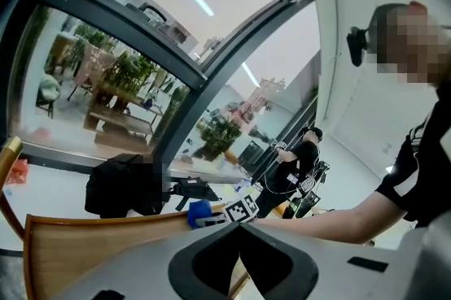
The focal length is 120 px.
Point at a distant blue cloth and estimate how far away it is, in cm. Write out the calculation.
Pixel: (198, 212)
Endpoints: (188, 217), (211, 210)
Span in the image = √((211 - 188)² + (217 - 210)²) = 24 px
Actual span ≈ 7.8 cm
Distance = focal length × actual span / span in the image = 120 × 7.8 / 24 = 39.0 cm
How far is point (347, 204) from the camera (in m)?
2.47
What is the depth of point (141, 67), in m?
0.36
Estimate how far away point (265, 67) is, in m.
0.76
